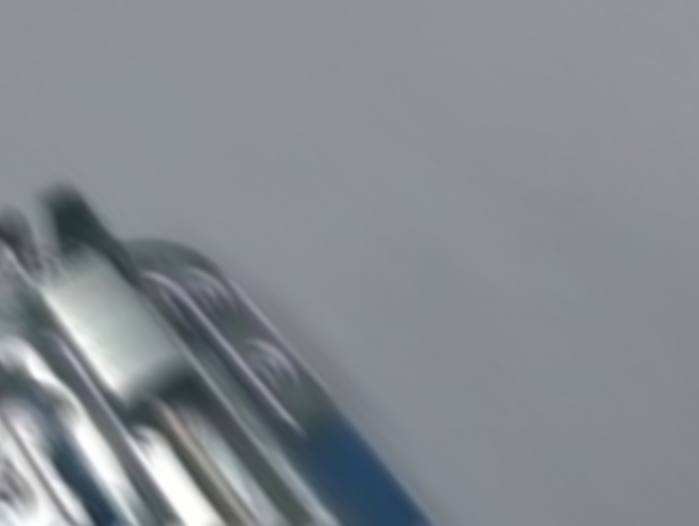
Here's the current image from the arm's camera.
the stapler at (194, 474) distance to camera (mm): 136
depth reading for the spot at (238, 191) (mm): 209
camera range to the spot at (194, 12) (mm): 243
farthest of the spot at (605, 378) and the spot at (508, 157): spot at (508, 157)
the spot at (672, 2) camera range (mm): 253
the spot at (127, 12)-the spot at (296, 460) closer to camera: spot at (296, 460)
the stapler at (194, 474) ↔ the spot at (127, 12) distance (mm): 140
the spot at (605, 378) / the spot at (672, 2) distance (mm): 109
